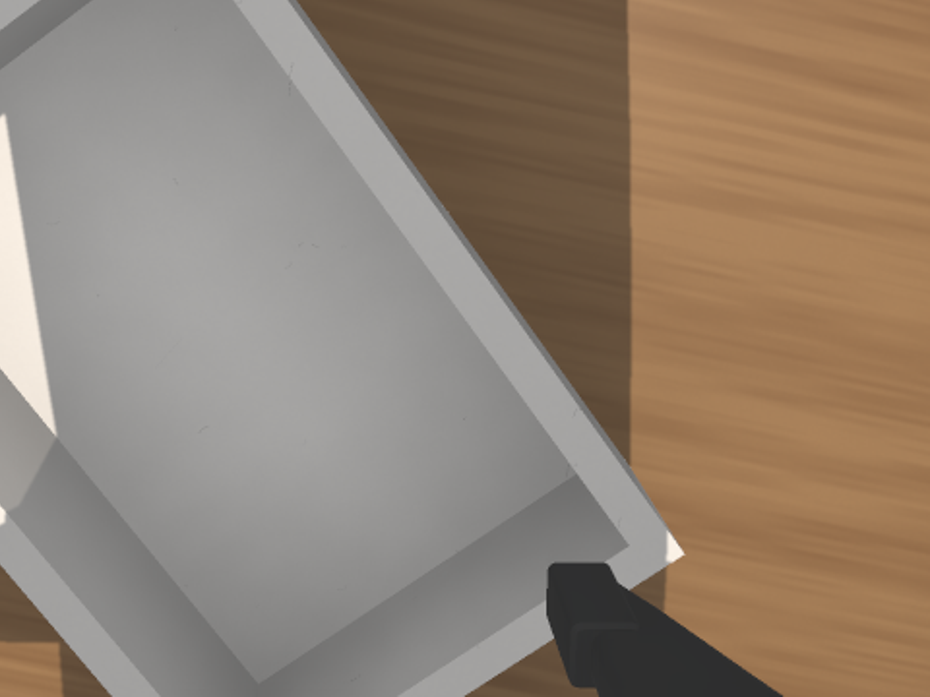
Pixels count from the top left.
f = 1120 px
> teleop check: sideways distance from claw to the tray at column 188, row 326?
0.016 meters to the left
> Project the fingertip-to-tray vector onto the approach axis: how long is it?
About 0.067 meters
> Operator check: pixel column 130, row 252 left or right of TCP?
Left
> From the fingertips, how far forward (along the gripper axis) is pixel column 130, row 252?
About 0.067 meters
